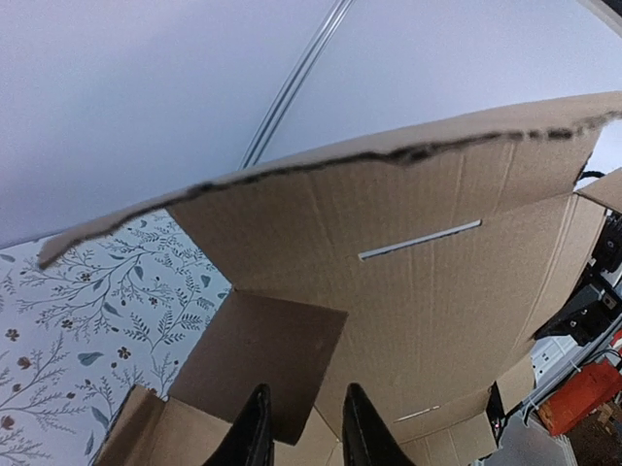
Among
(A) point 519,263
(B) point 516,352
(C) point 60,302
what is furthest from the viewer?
(C) point 60,302

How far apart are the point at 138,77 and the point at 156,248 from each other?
289 mm

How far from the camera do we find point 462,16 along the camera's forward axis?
1.987ft

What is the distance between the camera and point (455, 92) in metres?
0.652

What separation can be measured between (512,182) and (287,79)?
739mm

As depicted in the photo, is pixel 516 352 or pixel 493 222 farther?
pixel 516 352

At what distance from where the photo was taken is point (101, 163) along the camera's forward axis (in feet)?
1.433

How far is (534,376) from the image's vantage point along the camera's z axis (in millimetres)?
302

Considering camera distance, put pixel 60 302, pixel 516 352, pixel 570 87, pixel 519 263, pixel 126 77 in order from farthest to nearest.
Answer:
pixel 570 87 > pixel 126 77 > pixel 60 302 > pixel 516 352 > pixel 519 263

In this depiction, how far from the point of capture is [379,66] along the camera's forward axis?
27.62 inches

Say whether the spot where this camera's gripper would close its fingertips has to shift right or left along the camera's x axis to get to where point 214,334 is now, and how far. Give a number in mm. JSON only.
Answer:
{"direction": "left", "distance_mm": 38}

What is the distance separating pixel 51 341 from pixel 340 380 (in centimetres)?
33.2

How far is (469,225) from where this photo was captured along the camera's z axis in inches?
5.11

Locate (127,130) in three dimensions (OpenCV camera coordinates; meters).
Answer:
(-0.279, -0.151, 0.447)

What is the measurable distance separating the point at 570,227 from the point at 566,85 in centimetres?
67.2

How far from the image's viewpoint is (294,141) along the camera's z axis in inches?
31.88

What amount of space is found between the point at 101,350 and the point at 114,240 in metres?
0.222

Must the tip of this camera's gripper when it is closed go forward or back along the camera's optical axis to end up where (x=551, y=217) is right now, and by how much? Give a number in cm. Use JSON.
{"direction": "forward", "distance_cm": 4.8}

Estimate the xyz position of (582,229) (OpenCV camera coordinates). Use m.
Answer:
(0.168, 0.001, 0.155)

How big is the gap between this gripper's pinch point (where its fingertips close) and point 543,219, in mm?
140

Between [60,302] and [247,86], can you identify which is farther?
[247,86]

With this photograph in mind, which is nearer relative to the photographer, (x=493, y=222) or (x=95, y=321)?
(x=493, y=222)

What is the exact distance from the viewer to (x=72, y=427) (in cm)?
23.1

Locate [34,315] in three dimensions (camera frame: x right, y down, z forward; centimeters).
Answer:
(-33.1, 10.5, 29.7)

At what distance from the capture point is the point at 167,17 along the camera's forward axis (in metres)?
0.366

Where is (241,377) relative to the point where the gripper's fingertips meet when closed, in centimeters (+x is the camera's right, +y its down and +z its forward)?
(-2.3, -0.1, 1.3)

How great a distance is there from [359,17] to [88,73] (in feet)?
2.068
